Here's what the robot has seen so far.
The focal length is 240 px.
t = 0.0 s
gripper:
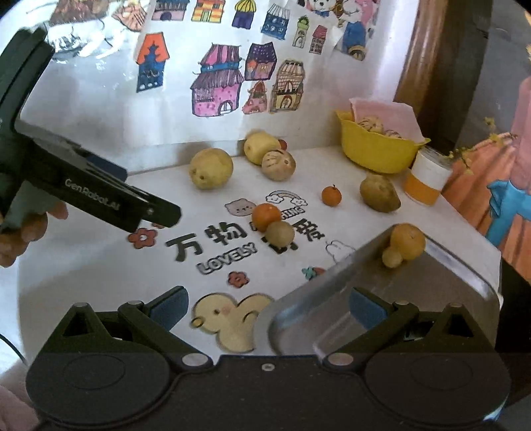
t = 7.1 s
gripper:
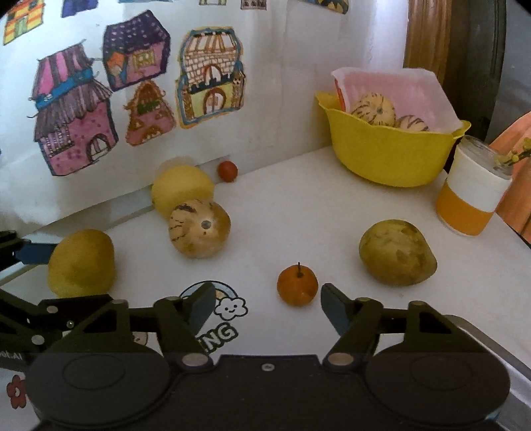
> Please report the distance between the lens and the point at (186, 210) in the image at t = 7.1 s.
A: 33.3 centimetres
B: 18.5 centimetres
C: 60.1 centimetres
B
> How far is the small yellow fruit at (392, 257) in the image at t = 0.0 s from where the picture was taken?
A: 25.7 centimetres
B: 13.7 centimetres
A
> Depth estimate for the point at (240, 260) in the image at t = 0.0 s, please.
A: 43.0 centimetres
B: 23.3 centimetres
B
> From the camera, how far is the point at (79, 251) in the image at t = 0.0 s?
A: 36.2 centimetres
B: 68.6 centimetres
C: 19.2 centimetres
C
